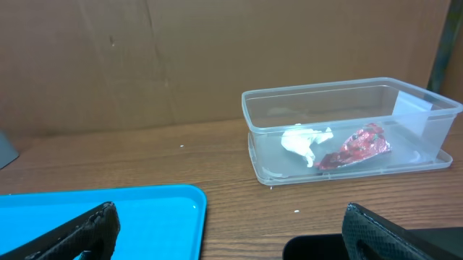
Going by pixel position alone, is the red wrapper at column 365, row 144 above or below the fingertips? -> above
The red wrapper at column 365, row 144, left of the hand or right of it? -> right
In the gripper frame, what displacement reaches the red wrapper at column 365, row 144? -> 205mm right, 98mm down, 242mm forward
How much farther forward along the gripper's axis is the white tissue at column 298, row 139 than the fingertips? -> roughly 232mm
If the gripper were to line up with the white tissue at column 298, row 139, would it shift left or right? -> right
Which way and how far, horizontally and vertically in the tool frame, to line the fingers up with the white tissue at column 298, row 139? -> 99mm right, 84mm down
